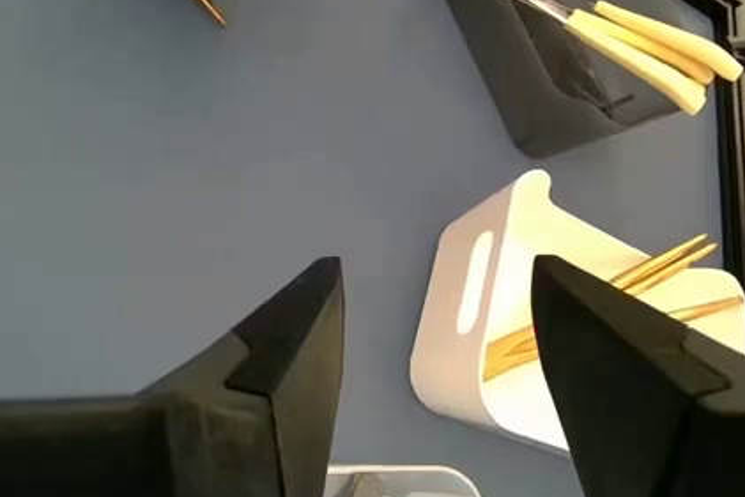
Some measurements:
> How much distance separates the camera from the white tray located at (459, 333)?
30cm
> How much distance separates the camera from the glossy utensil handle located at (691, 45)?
40cm
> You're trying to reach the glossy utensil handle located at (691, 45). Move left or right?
right
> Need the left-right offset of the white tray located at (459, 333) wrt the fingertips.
3cm to the right
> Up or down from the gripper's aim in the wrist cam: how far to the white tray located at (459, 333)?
11cm down
